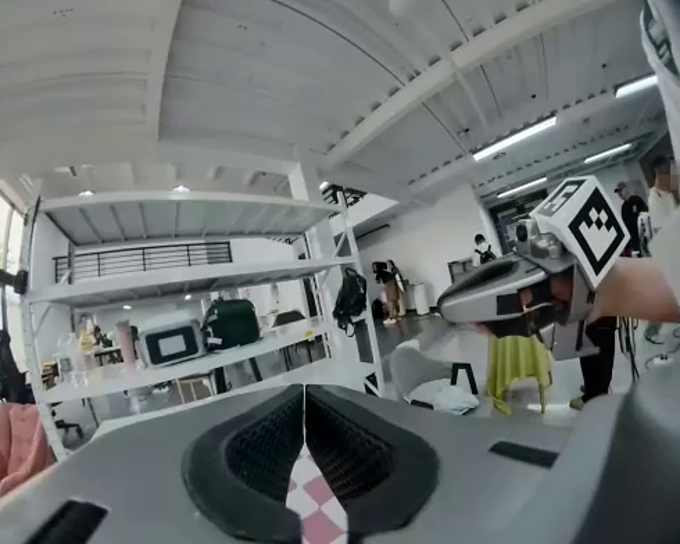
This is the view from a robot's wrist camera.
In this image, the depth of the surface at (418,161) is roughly three hundred four centimetres.
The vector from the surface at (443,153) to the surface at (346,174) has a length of one hundred fifty-eight centimetres.
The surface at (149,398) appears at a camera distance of one hundred eighty-three centimetres.
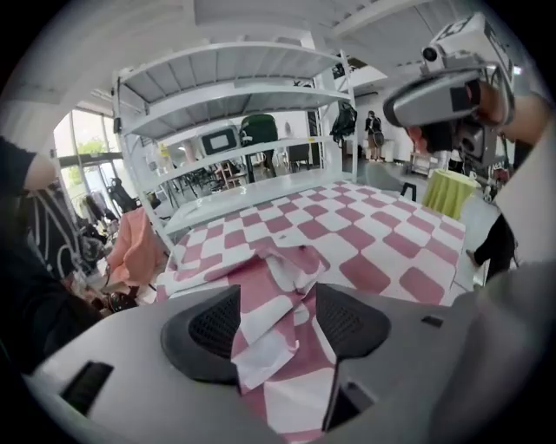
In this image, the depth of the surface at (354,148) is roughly one hundred nineteen centimetres.
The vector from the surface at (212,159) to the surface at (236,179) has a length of one hundred twenty-one centimetres.
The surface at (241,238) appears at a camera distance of thirty-seven centimetres.
